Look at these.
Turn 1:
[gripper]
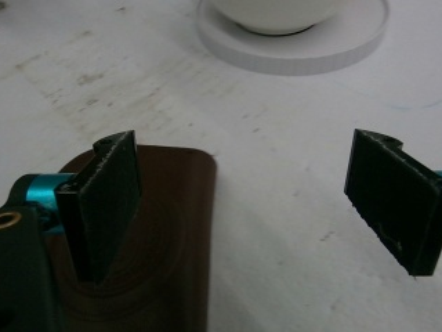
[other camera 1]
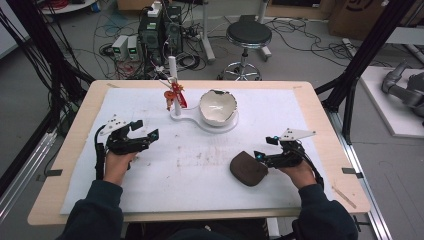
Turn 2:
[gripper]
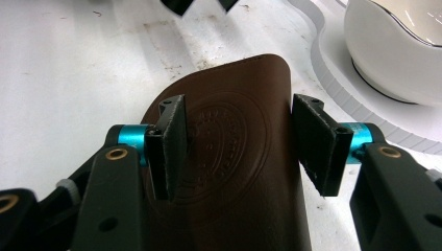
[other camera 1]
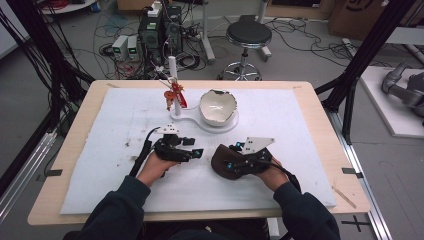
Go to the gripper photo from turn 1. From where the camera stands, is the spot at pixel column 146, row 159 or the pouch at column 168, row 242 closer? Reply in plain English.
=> It's the pouch at column 168, row 242.
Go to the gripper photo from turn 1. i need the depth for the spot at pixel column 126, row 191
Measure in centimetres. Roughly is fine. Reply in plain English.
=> It's about 10 centimetres away.
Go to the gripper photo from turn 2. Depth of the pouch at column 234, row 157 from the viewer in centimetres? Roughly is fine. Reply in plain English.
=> I'd say 9 centimetres.
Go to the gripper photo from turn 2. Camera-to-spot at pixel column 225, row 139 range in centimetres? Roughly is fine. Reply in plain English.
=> I'd estimate 9 centimetres.
